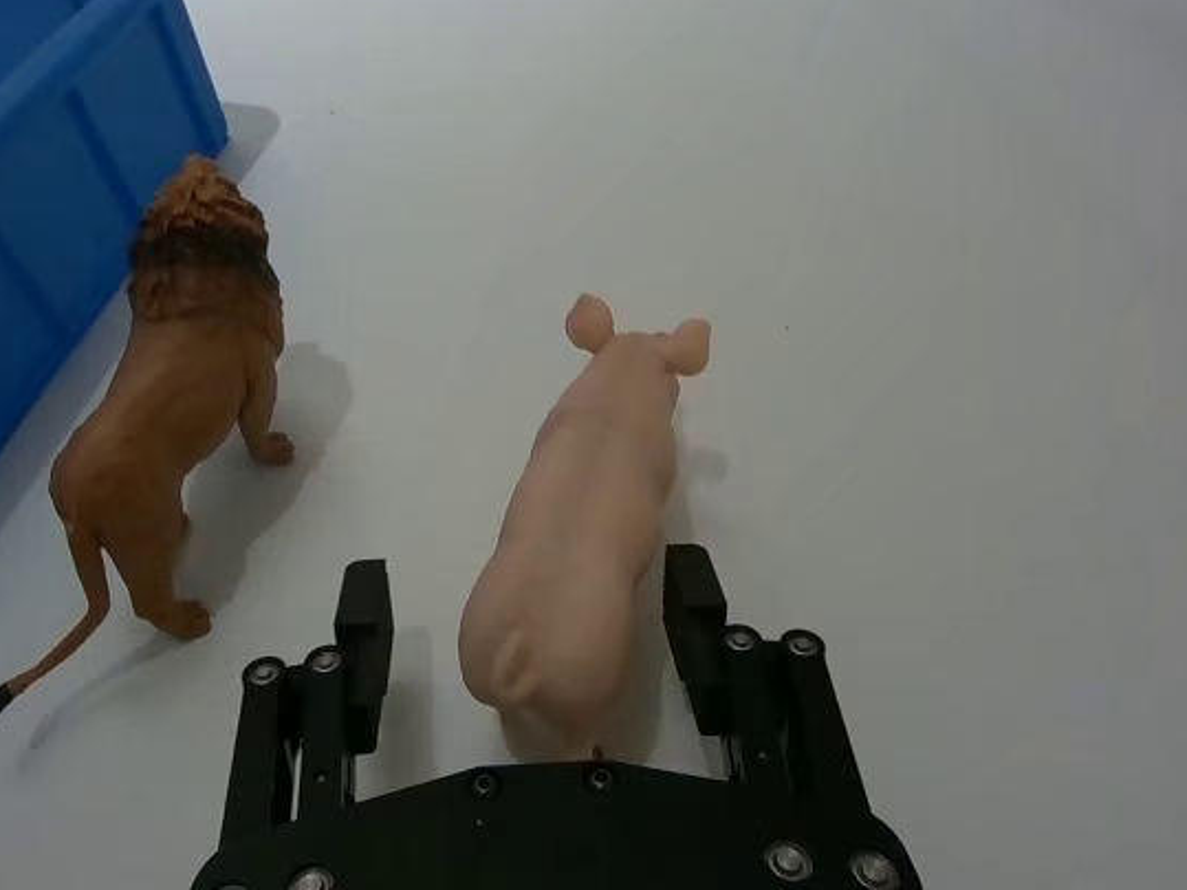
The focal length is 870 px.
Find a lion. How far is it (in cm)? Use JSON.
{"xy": [188, 395], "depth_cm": 18.1}
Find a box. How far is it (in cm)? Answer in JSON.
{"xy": [12, 164], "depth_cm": 21.8}
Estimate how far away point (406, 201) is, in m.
0.29
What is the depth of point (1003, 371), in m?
0.23
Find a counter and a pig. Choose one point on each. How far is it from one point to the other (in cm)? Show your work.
Counter: pixel (948, 122), depth ≈ 29.3 cm
Pig: pixel (595, 472), depth ≈ 16.5 cm
Gap in the image plane ≈ 16.8 cm
Depth gap = 29.3 − 16.5 = 12.8 cm
Total distance = √(gap in the image plane² + depth gap²) = √(16.8² + 12.8²) = 21.1 cm
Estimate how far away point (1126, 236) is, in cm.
25.2
